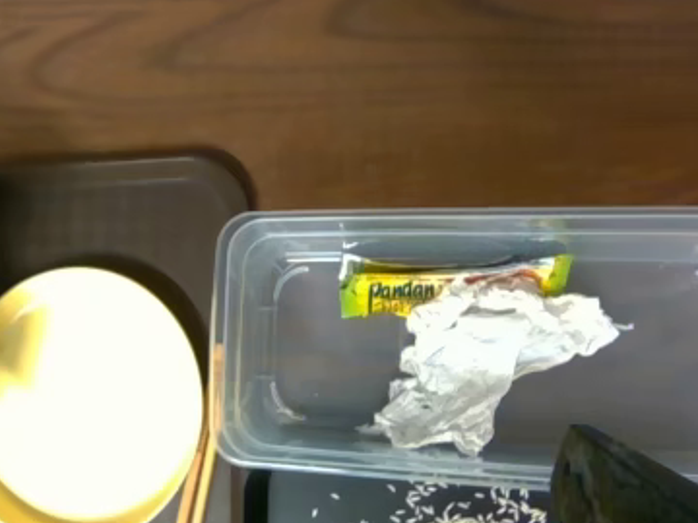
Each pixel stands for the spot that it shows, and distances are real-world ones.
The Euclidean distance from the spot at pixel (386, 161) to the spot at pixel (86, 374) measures 26.0 centimetres.
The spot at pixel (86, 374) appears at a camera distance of 42.6 centimetres.
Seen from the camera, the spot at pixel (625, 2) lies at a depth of 45.7 centimetres.
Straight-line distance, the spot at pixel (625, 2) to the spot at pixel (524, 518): 34.3 centimetres.
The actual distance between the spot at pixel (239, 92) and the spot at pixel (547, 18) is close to 21.9 centimetres.
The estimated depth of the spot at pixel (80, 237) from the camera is 44.0 centimetres.
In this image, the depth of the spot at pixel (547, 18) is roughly 45.7 centimetres.
